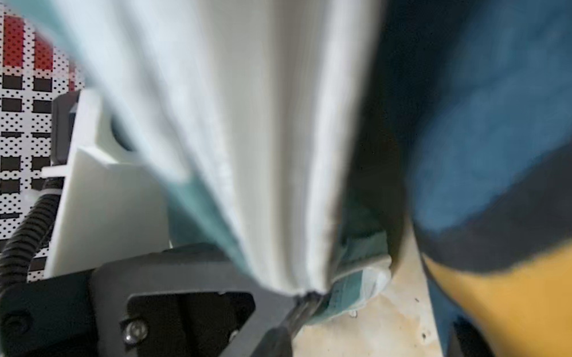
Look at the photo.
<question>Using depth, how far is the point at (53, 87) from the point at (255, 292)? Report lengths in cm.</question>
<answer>about 66cm</answer>
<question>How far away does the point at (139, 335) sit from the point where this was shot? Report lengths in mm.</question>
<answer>about 148mm</answer>
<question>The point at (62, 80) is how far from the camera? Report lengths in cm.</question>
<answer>about 67cm</answer>
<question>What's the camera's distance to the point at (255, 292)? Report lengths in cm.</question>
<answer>about 13cm</answer>
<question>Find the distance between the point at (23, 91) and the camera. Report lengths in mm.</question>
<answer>about 650mm</answer>
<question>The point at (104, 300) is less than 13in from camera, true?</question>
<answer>yes</answer>
